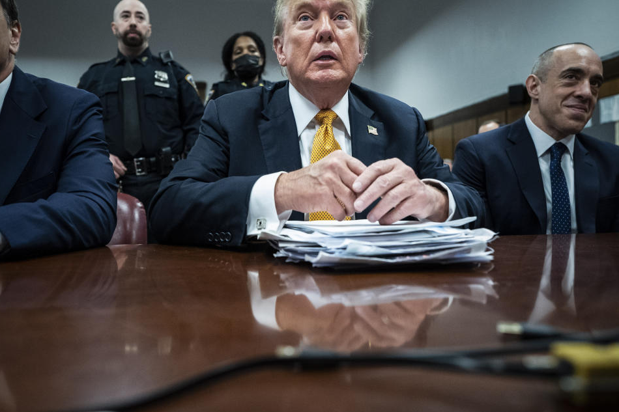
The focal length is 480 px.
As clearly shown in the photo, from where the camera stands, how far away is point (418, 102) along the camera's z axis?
6.95 m

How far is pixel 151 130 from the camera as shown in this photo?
3.26 metres

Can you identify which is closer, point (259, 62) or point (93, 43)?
point (259, 62)

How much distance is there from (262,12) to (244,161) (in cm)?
723

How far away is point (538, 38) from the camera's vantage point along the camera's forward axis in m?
4.22

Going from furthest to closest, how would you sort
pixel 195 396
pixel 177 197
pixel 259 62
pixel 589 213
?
1. pixel 259 62
2. pixel 589 213
3. pixel 177 197
4. pixel 195 396

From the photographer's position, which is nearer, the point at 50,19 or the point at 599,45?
the point at 599,45

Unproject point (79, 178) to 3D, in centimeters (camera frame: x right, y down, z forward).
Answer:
(-57, -7, 117)

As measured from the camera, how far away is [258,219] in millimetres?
989

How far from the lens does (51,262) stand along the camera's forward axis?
2.72 feet

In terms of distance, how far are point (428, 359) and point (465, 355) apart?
28 mm

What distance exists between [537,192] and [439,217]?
1.04 meters

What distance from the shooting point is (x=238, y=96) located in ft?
4.79

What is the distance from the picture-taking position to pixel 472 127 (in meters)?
5.42

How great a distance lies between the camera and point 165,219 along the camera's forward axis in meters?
1.11

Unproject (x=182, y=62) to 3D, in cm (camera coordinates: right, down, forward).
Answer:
(-206, -232, 760)

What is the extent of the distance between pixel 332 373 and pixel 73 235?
0.85 metres

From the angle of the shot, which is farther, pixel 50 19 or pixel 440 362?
pixel 50 19

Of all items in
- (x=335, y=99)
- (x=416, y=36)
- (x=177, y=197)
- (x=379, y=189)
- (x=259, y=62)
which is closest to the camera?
(x=379, y=189)

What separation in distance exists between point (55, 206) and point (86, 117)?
0.43 metres

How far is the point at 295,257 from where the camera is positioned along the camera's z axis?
2.53 ft

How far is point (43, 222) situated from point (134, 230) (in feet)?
1.45

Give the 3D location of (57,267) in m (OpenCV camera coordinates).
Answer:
(-0.41, 0.10, 0.77)
